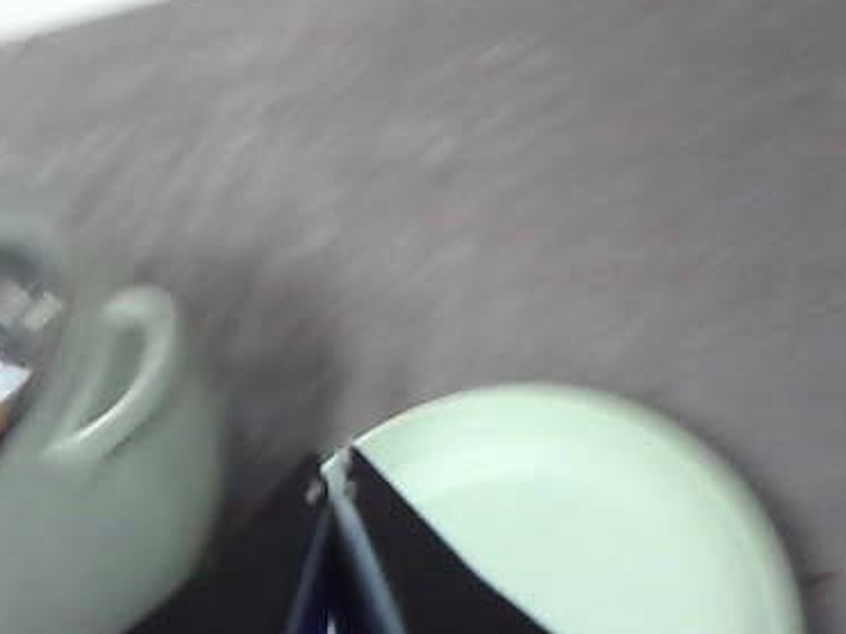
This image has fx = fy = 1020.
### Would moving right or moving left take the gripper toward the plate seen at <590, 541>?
right

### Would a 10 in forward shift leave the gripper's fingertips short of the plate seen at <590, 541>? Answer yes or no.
No.

